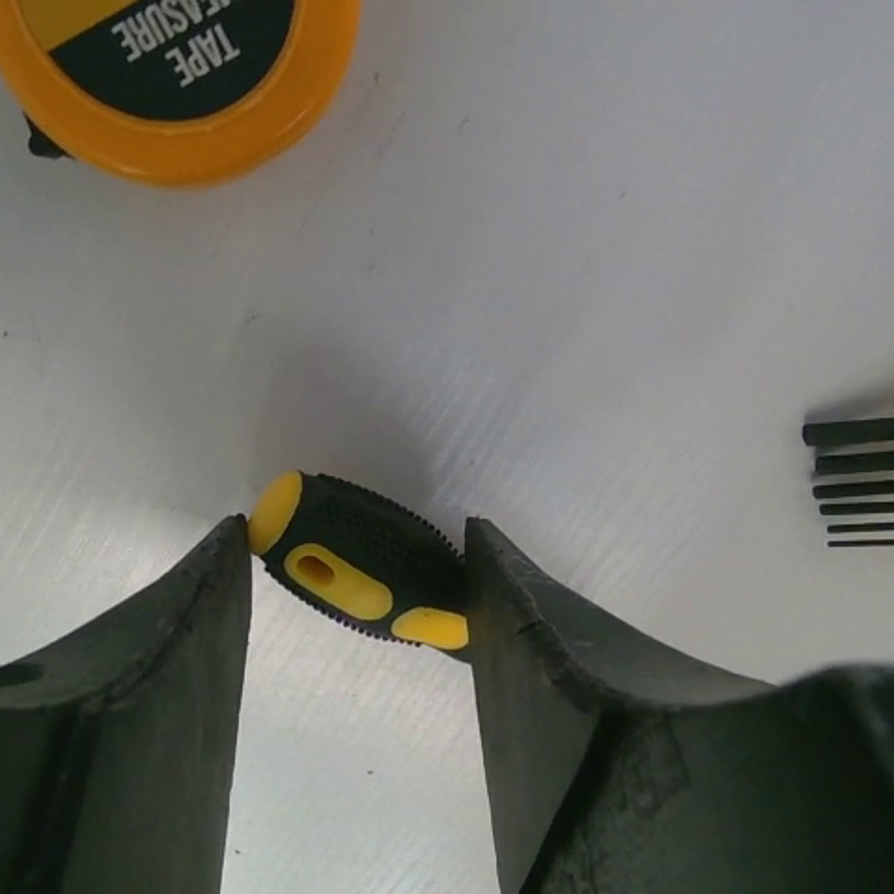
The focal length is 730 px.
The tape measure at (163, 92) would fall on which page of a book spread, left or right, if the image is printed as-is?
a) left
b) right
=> a) left
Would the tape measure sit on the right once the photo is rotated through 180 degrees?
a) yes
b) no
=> a) yes
